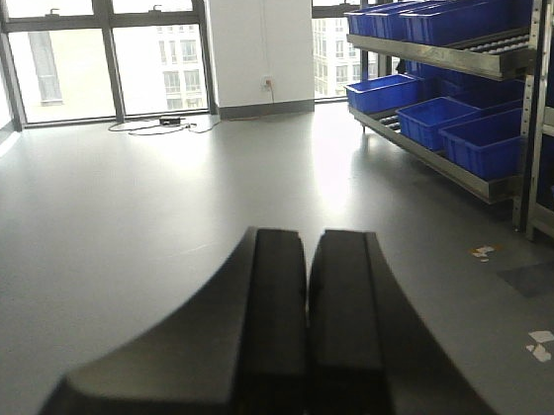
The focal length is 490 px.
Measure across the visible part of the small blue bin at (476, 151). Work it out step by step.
True span ≈ 33.6 cm
Edges: (449, 159), (519, 140)
Apparent span = √((519 - 449)² + (159 - 140)²) = 73 px
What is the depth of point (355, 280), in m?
0.094
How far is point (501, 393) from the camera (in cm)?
123.1
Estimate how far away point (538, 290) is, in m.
1.640
